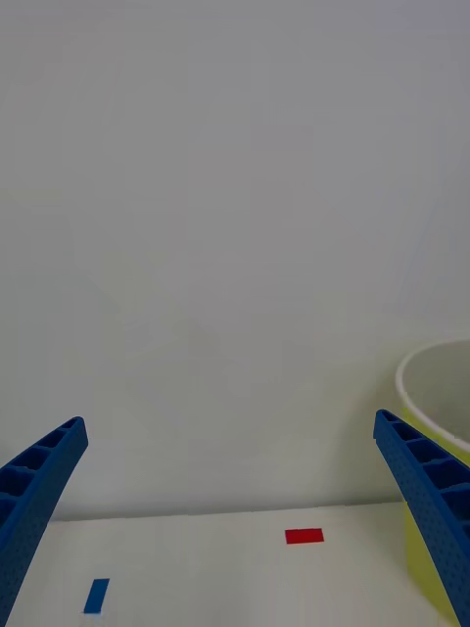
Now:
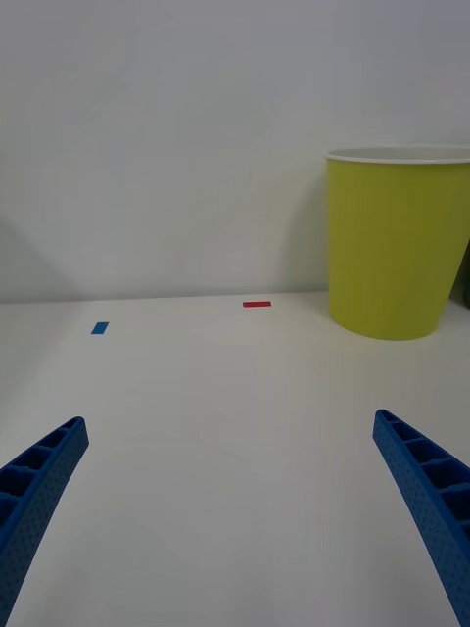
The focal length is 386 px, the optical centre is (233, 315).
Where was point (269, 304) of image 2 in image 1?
[321, 535]
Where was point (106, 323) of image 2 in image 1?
[106, 581]
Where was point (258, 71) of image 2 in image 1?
[303, 265]
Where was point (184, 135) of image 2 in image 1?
[205, 340]
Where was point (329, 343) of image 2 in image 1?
out of view
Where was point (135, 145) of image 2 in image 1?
[141, 353]
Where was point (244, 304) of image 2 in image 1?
[286, 534]
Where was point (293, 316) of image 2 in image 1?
[358, 571]
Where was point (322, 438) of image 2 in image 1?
out of view
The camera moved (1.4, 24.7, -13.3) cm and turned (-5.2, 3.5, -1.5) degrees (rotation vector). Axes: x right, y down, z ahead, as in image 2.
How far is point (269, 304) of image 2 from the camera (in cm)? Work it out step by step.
Same point in image 1: (321, 535)
Lens distortion: small
Corrected for the turn = (321, 535) rotated by (5.2, -3.5, 1.5) degrees = (288, 490)
Parallax in y = 490 - 304 = 186 px
Pixels from centre = 490 - 315 = 175 px
Depth = (focal length * move down - pixels from centre * move ahead) / parallax = (386 * 24.7 - 175 * (-13.3)) / 186 = (9534.2 - (-2327.5)) / 186 = 11861.7 / 186 = 63.8 cm
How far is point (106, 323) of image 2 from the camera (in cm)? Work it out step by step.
Same point in image 1: (106, 581)
Lens distortion: small
Corrected for the turn = (106, 581) rotated by (5.2, -3.5, 1.5) degrees = (81, 534)
Parallax in y = 534 - 323 = 211 px
Pixels from centre = 534 - 315 = 219 px
Depth = (focal length * move down - pixels from centre * move ahead) / parallax = (386 * 24.7 - 219 * (-13.3)) / 211 = (9534.2 - (-2912.7)) / 211 = 12446.9 / 211 = 59.0 cm
